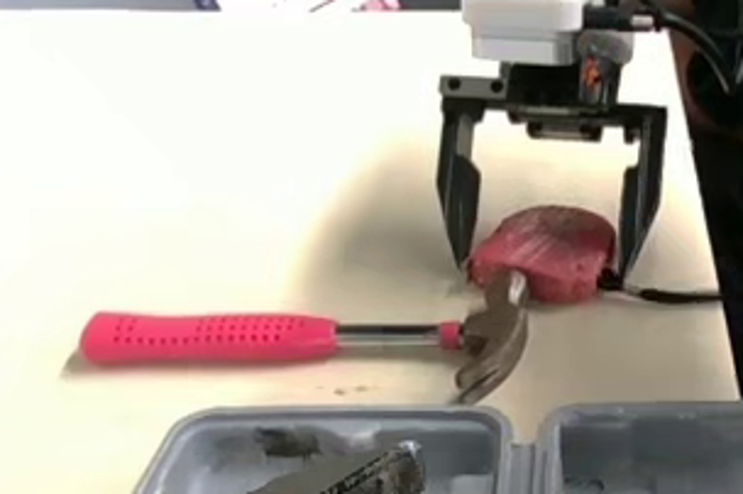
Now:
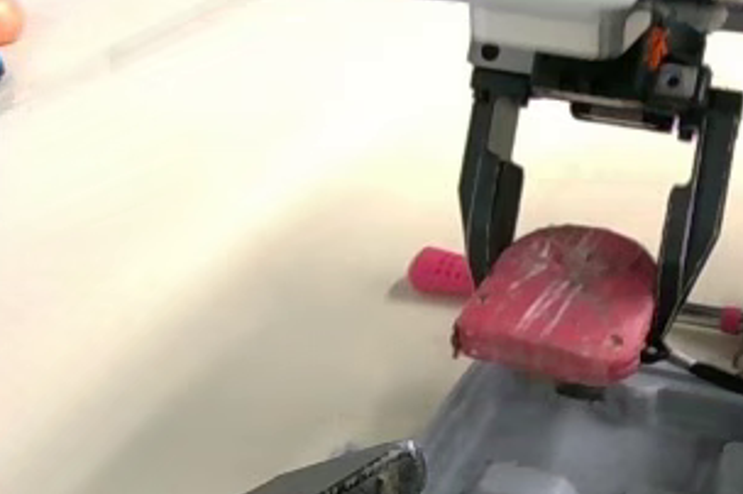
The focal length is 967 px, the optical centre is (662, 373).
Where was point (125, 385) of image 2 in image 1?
out of view
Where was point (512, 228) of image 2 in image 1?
moved
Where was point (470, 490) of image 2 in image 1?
out of view
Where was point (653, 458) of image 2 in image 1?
out of view
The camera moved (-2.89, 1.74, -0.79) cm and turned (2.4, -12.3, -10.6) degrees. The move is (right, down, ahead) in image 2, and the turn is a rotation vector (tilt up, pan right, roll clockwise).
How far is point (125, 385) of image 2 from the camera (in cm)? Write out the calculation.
Match in image 1: out of view, so can't triangulate
Depth by eye ~ 38.0 cm
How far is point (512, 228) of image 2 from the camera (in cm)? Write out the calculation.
Match in image 1: it moved, so can't triangulate
Depth by eye ~ 34.2 cm
